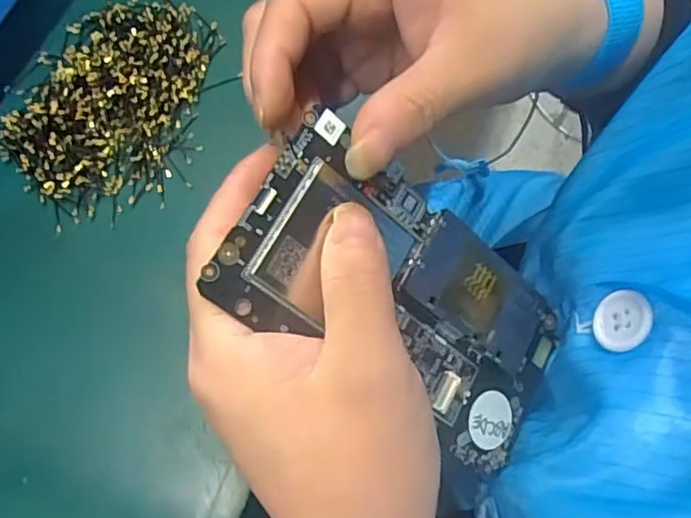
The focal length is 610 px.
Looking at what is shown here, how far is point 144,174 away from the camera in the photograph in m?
0.31

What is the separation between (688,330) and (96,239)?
0.25 metres

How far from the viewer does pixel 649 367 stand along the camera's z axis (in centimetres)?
17.8

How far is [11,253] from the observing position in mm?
294

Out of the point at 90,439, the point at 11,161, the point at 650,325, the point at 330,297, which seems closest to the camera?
the point at 330,297

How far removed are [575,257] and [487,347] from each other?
4.8 cm

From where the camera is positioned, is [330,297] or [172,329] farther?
[172,329]

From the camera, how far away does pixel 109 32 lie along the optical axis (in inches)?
12.72

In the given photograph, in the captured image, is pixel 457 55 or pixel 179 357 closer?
pixel 457 55

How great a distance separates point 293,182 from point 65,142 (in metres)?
0.18

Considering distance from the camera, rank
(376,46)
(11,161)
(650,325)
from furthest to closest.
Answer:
(11,161)
(376,46)
(650,325)

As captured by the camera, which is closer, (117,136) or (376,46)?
(376,46)

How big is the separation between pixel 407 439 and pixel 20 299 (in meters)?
0.22

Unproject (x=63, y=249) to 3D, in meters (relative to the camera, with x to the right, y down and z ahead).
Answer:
(-0.137, -0.005, 0.294)

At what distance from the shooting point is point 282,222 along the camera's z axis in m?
0.17

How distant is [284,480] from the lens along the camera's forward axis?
0.500 feet

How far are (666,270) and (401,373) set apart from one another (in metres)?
0.10

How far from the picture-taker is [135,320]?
0.925 feet

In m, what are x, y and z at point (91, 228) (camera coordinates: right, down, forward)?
(-0.125, -0.015, 0.298)

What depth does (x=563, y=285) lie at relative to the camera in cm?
22.3

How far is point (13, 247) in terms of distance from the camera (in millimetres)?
295

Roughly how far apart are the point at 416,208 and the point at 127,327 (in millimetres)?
158

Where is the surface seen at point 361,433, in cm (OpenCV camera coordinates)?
(0.4, 4.2, 14.7)
